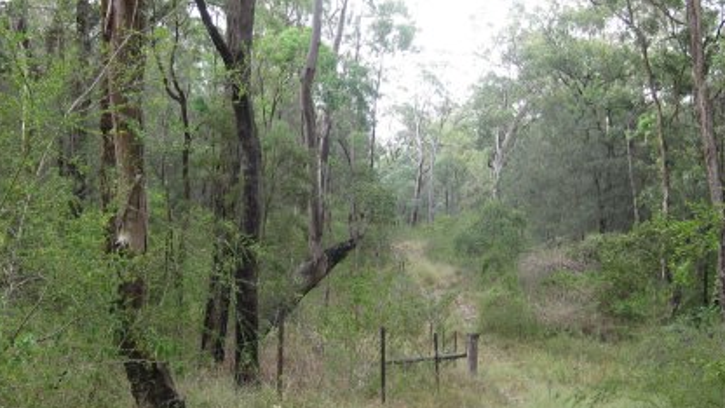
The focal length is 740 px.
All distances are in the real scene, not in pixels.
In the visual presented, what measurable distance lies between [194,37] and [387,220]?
662 cm

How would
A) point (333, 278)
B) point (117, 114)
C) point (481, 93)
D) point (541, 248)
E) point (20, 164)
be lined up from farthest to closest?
point (481, 93) → point (541, 248) → point (333, 278) → point (117, 114) → point (20, 164)

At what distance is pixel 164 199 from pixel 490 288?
1033cm

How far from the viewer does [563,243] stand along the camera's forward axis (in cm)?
2252

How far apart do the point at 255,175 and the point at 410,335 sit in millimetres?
3403

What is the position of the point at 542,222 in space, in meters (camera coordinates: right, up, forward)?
(6.26, -0.63, 25.58)

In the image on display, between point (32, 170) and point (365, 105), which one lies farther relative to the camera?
point (365, 105)

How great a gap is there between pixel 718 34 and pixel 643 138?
7.32 metres

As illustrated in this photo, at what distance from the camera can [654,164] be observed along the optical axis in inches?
906

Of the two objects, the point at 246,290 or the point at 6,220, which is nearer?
the point at 6,220

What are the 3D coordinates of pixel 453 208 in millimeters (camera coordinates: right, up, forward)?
(6539, -308, 52686)

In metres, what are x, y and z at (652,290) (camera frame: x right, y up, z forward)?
(6.45, -1.92, 16.43)

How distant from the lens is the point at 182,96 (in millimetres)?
10951

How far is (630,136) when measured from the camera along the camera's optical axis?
74.6ft

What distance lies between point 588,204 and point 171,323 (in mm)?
19490

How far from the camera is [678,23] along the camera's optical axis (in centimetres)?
1815

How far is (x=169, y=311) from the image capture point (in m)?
7.54

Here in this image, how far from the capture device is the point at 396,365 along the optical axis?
9846 mm

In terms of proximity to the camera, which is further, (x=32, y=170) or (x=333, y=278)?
(x=333, y=278)

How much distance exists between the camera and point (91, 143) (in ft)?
36.6

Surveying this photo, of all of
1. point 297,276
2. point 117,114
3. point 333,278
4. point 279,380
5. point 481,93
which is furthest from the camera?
point 481,93

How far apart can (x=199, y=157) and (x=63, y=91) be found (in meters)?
7.57

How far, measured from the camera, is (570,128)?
2544 cm
